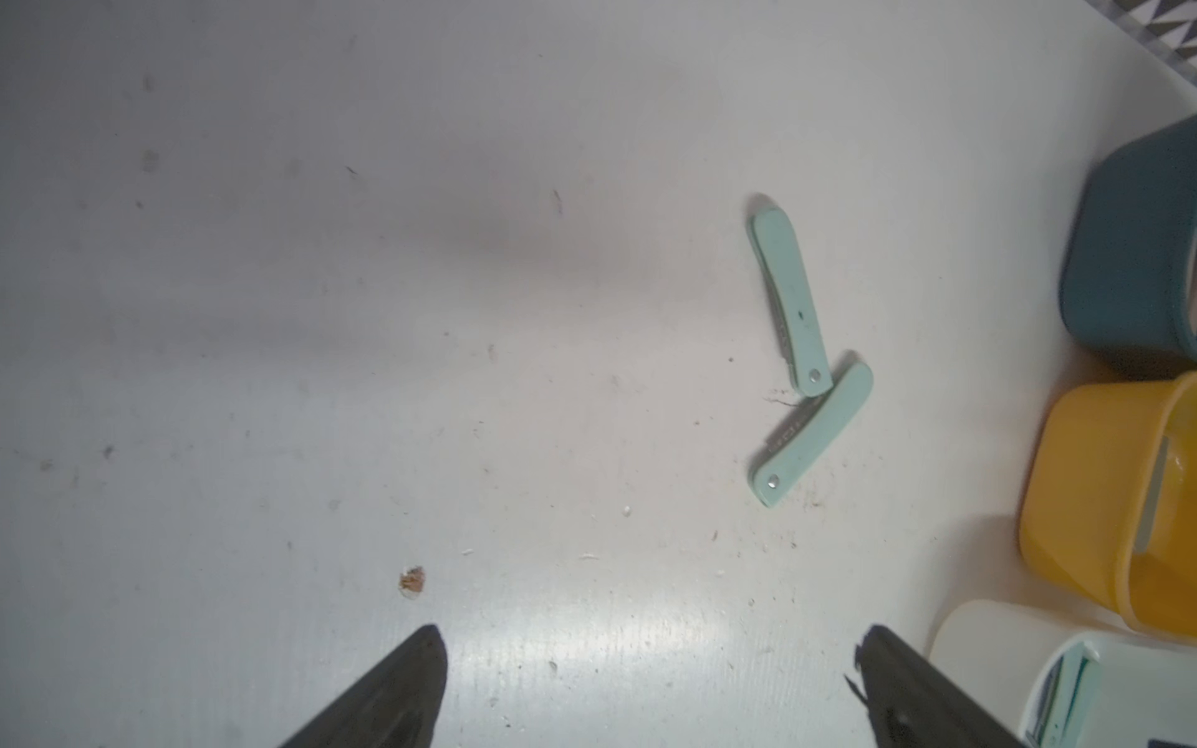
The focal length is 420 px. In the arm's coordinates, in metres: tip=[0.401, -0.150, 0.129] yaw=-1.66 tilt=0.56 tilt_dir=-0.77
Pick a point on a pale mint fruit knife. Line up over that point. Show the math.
Pale mint fruit knife: at (800, 445)
Going straight down, the gripper lands at: (548, 506)
Error right in the image: about 0.140 m
Error up in the image: about 0.022 m
Image right, in the arm's axes = (cos(yaw), sin(yaw)) = (cos(-1.66), sin(-1.66)) = (-0.089, -0.996)
Image up, in the arm's axes = (-sin(yaw), cos(yaw)) = (0.996, -0.089)
Move = error right * image right + error up * image up = 0.140 * (-0.089, -0.996) + 0.022 * (0.996, -0.089) = (0.009, -0.141) m
New position = tip + move = (0.401, -0.150) + (0.009, -0.141) = (0.410, -0.291) m
Distance to move = sqrt(0.009^2 + (-0.141)^2) = 0.141 m
Lined up already (within 0.02 m)? 0.141 >= 0.02, so no
